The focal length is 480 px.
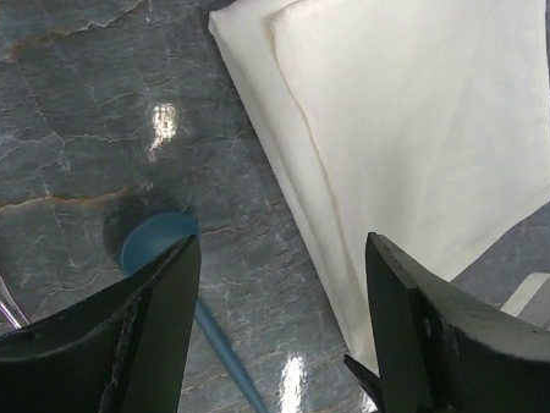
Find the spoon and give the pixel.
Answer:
(158,242)

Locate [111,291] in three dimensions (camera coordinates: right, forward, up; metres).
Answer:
(-0.034, 0.101, -0.018)

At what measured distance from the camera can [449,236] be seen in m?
0.36

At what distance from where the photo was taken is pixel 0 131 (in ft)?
0.65

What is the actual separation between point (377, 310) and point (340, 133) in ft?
0.53

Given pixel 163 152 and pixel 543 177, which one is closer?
pixel 163 152

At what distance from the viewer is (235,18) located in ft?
0.72

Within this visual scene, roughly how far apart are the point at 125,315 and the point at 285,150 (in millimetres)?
189

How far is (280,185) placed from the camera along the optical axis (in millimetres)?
272

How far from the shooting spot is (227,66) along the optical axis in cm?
23.6

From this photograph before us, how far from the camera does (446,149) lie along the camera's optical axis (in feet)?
1.09

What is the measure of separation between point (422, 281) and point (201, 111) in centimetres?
16.2

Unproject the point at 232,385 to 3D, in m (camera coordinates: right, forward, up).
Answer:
(-0.026, 0.297, -0.109)

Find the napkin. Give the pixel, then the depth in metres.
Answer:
(427, 100), 0.306 metres

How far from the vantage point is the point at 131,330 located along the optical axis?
88 mm

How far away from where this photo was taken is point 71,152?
0.21 meters

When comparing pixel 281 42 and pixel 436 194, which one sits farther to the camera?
pixel 436 194

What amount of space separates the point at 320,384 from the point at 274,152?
17.2 centimetres

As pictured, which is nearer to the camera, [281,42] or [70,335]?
[70,335]
